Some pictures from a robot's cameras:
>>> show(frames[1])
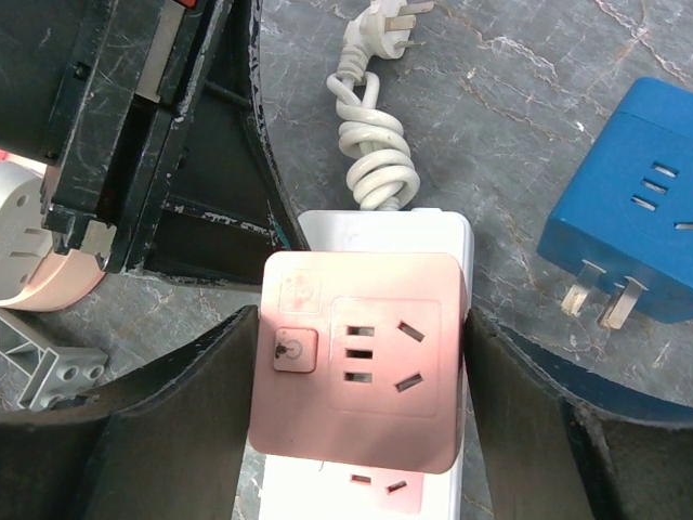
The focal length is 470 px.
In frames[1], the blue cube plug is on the right.
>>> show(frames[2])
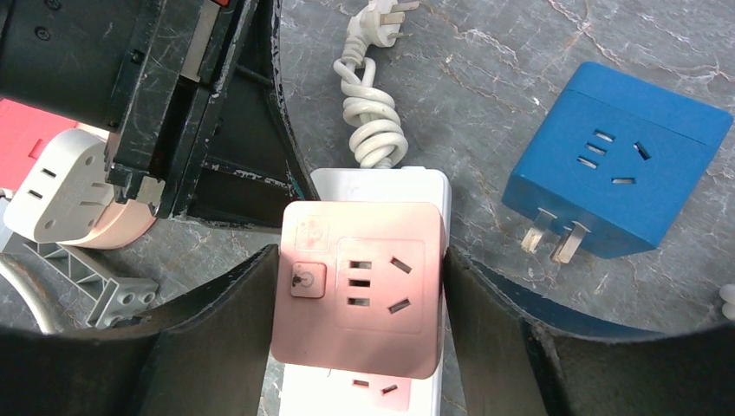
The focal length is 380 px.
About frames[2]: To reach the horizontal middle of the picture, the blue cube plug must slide left.
